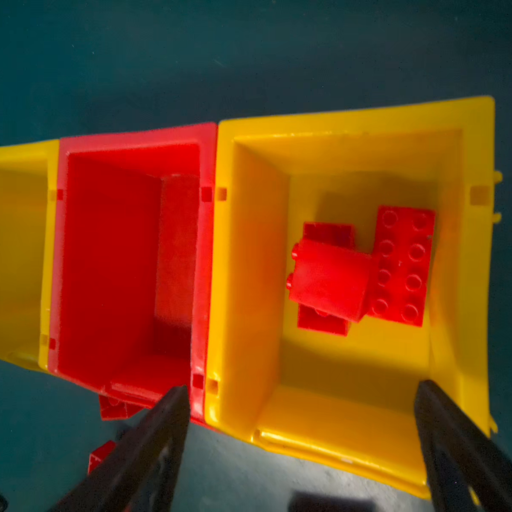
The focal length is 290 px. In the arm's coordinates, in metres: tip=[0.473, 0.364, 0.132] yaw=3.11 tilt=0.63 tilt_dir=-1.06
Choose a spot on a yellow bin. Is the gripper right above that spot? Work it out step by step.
Yellow bin: at (247, 266)
Spot straight below the gripper: (342, 330)
Gap right in the image ≈ -0.039 m
Gap up in the image ≈ 0.041 m
Image right, in the arm's axes = (cos(yaw), sin(yaw)) = (cos(3.11), sin(3.11)) = (-1.000, 0.032)
Image up, in the arm's axes = (-sin(yaw), cos(yaw)) = (-0.032, -1.000)
Move = gap right * image right + gap up * image up = -0.039 * (-1.000, 0.032) + 0.041 * (-0.032, -1.000) = (0.038, -0.042) m
Goal = tip + move = (0.473, 0.364) + (0.038, -0.042) = (0.511, 0.322) m
Distance to move = sqrt(0.038^2 + (-0.042)^2) = 0.057 m
Lined up (within 0.02 m)? 0.057 >= 0.02, so no
